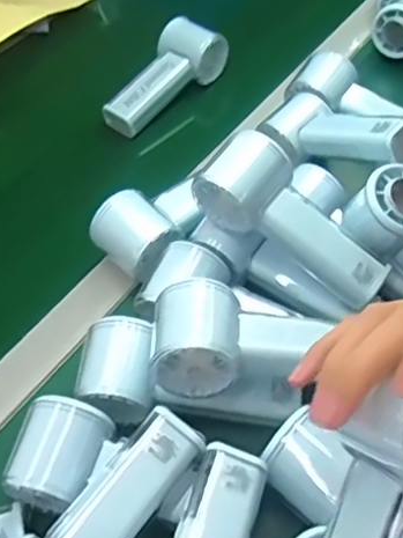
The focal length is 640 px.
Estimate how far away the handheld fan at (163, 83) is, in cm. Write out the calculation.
Opposite edges: (208, 29), (126, 137)
Actual size ≈ 14.1 cm
Size in pixels = √((208 - 126)² + (137 - 29)²) = 136 px
Distance from the camera = focal length × actual size / size in pixels = 640 × 14.1 / 136 = 66.4 cm
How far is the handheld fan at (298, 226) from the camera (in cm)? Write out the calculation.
Opposite edges: (217, 157), (366, 304)
Actual size ≈ 15.3 cm
Size in pixels = √((366 - 217)² + (304 - 157)²) = 209 px
Distance from the camera = focal length × actual size / size in pixels = 640 × 15.3 / 209 = 46.9 cm
